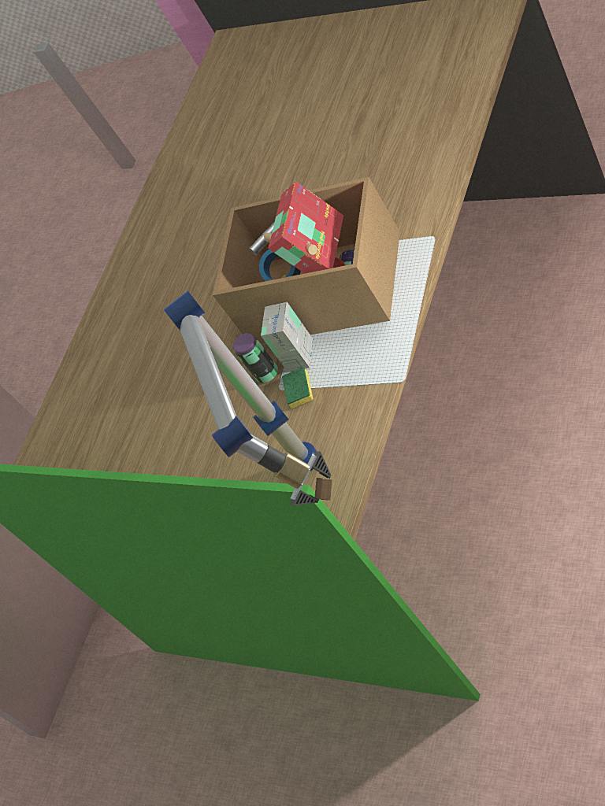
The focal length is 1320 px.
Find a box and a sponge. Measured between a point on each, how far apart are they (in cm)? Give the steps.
Box: at (306, 228), depth ≈ 329.2 cm
Sponge: at (297, 387), depth ≈ 334.2 cm
Difference in the image plane ≈ 39.5 cm
Depth difference = 334.2 - 329.2 = 5.0 cm
Distance = sqrt(difference in the image plane^2 + depth difference^2) = sqrt(39.5^2 + 5.0^2) = 39.8 cm
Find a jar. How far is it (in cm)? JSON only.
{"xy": [255, 357], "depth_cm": 335.6}
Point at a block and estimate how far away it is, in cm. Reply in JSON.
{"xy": [323, 489], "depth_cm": 271.1}
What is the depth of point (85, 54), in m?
6.357
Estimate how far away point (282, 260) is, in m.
3.668
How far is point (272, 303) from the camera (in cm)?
337.3
